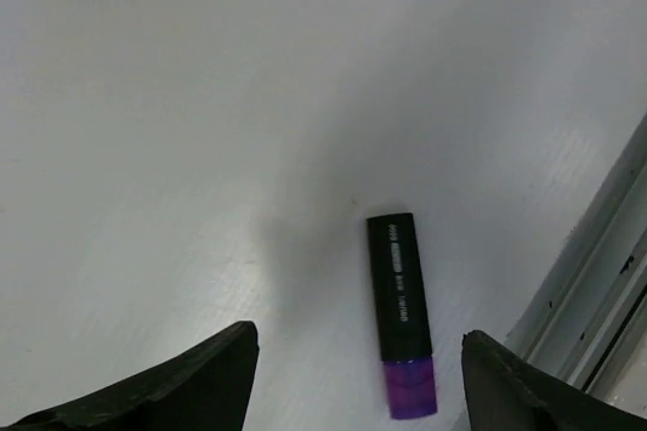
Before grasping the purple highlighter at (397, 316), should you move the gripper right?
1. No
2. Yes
2

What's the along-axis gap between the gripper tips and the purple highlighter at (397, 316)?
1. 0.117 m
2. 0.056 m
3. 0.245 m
2

